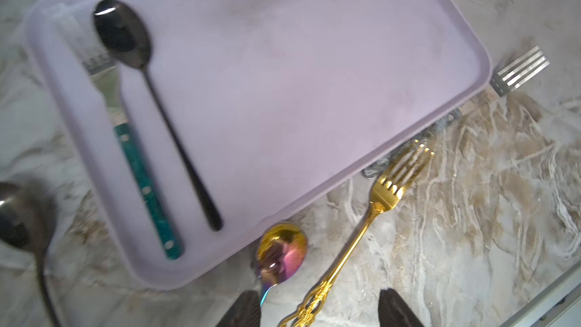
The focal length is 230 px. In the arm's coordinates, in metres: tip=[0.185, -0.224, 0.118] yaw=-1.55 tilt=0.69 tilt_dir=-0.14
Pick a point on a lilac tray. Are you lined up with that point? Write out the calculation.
Lilac tray: pixel (310, 59)
Spot straight below the gripper: (306, 259)
Offset right in the image ≈ 0.003 m
Offset up in the image ≈ 0.176 m
Image right, in the arm's axes = (cos(yaw), sin(yaw)) = (cos(-1.55), sin(-1.55)) = (0.021, -1.000)
Image up, in the arm's axes = (-sin(yaw), cos(yaw)) = (1.000, 0.021)
Move = offset right × image right + offset up × image up = 0.003 × (0.021, -1.000) + 0.176 × (1.000, 0.021) = (0.176, 0.001) m
Target = tip + move = (0.185, -0.224) + (0.176, 0.001) = (0.361, -0.223) m
Length of the move = √(0.176² + 0.001²) = 0.176 m
Lined up (within 0.02 m)? 0.176 ≥ 0.02, so no
